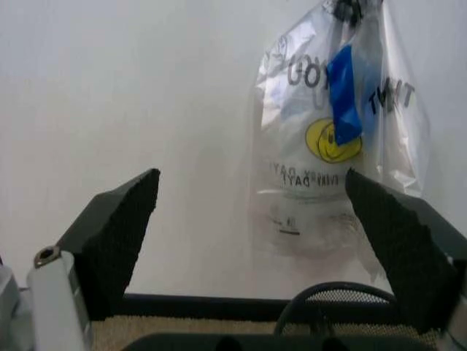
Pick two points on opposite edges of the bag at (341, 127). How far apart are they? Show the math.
True size ~ 27.3 cm
Opposite edges: (257, 127), (428, 127)
Size in pixels = 428 - 257 = 171 px
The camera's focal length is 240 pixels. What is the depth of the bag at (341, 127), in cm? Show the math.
Depth = focal length * true size / size in pixels = 240 * 27.3 / 171 = 38.3 cm
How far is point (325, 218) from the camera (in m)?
0.470
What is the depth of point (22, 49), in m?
0.444
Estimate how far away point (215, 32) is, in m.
0.433
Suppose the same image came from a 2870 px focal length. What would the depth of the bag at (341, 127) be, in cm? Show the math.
Depth = focal length * true size / size in pixels = 2870 * 27.3 / 171 = 458.2 cm
